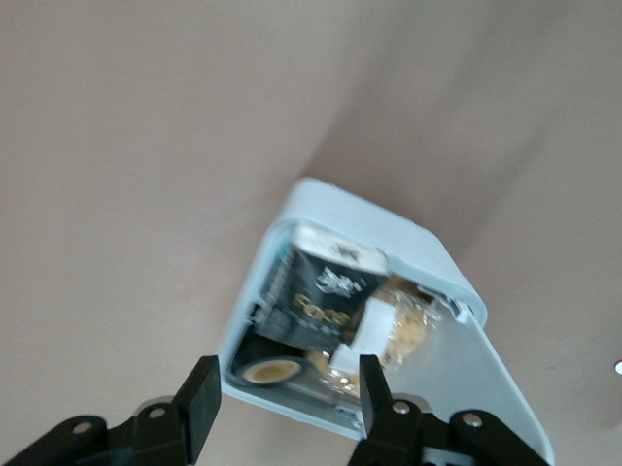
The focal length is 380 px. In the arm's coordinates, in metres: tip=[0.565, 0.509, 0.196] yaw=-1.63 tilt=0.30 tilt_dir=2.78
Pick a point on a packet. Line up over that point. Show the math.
Packet: at (321, 296)
Going straight down, the gripper lands at: (301, 306)
Gap right in the picture ≈ 0.012 m
Gap up in the picture ≈ 0.007 m
Picture right, in the arm's axes = (cos(yaw), sin(yaw)) = (cos(-1.63), sin(-1.63)) = (-0.059, -0.998)
Picture up, in the arm's axes = (-sin(yaw), cos(yaw)) = (0.998, -0.059)
Move = gap right × picture right + gap up × picture up = 0.012 × (-0.059, -0.998) + 0.007 × (0.998, -0.059) = (0.006, -0.012) m
New position = tip + move = (0.565, 0.509) + (0.006, -0.012) = (0.571, 0.497) m
Distance to move = √(0.006² + (-0.012)²) = 0.013 m
Lined up before moving (within 0.02 m)? 0.013 < 0.02, so yes
